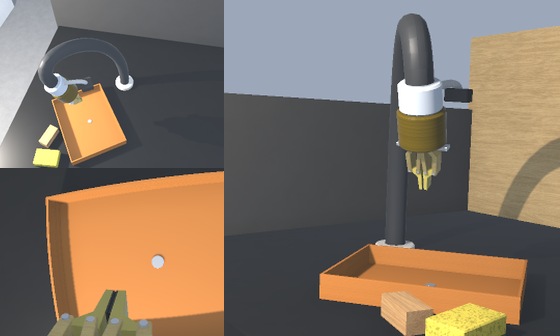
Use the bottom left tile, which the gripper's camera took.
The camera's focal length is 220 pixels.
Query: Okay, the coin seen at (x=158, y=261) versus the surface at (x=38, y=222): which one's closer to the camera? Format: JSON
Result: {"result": "coin seen at (x=158, y=261)"}
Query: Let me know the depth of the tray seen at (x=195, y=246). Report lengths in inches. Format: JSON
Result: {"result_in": 12.0}
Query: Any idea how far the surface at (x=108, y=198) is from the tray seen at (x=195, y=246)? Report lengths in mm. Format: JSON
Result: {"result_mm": 150}
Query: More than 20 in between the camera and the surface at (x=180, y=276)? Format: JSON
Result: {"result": false}
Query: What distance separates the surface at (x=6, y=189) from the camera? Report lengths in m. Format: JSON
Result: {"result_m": 0.412}
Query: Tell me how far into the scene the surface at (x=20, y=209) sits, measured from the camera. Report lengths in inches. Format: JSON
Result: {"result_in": 15.7}
